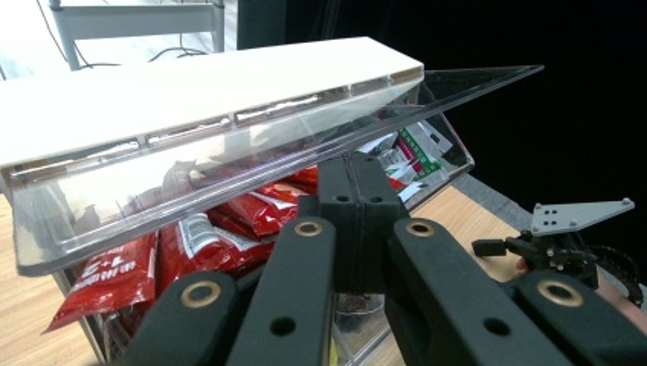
Seen from the camera, the surface at x=133, y=130 lies at a depth of 134 mm.
How much farther the surface at x=116, y=34 is than the surface at x=461, y=52 from the camera: 500 mm.
The distance between the lens and the surface at x=72, y=107 is 143 mm.
